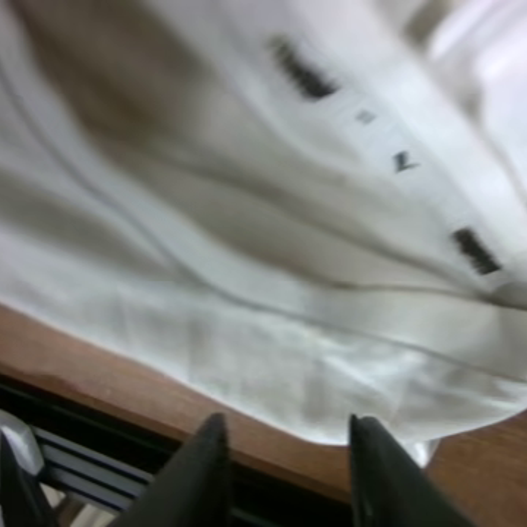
To line the gripper up with the white fabric seen at (114, 174) in its own frame, it must move 37 mm up.
The approach-axis offset between the TCP and the white fabric seen at (114, 174) is 63 mm.
The horizontal offset in the image from the tool tip to the white fabric seen at (114, 174) is 54 mm to the left.
